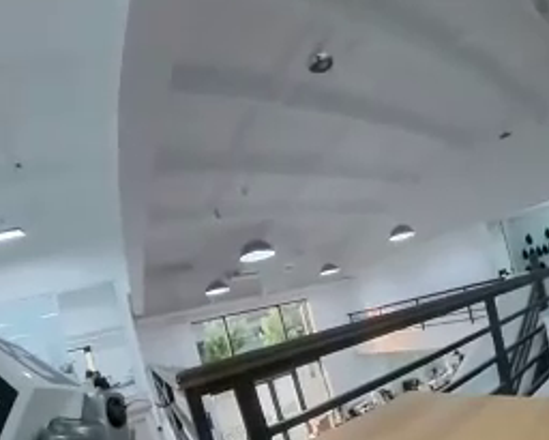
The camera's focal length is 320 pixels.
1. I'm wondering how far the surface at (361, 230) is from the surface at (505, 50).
4.12 meters
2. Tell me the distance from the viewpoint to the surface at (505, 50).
3.08 meters
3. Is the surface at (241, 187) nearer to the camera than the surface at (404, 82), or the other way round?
the surface at (404, 82)
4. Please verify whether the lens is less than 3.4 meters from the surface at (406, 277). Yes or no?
no
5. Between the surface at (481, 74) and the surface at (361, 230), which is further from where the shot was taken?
the surface at (361, 230)
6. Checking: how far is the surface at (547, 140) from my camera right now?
4.30 meters
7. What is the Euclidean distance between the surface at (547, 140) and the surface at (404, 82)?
3.02 meters
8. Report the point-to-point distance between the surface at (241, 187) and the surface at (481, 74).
3.66 meters
